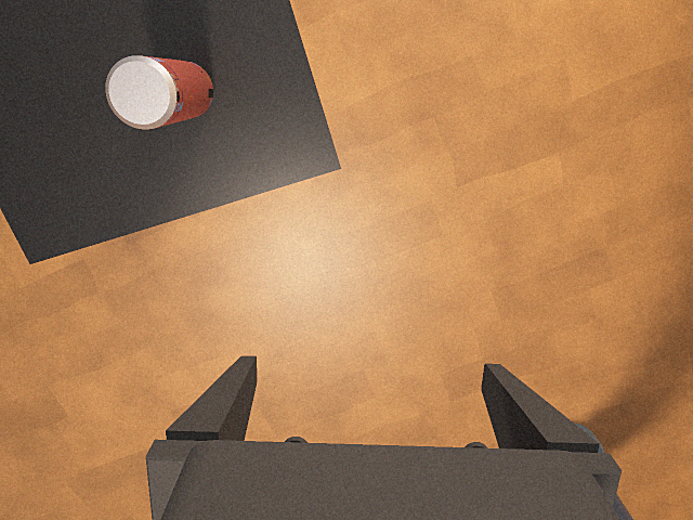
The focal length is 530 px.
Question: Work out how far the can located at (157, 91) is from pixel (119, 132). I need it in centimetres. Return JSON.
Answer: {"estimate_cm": 16.5}

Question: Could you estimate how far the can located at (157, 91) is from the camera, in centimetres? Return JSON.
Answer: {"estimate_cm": 39.6}

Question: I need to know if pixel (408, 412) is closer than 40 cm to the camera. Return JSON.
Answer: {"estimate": false}

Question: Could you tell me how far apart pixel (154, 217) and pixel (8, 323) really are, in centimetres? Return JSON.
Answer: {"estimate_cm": 21.6}

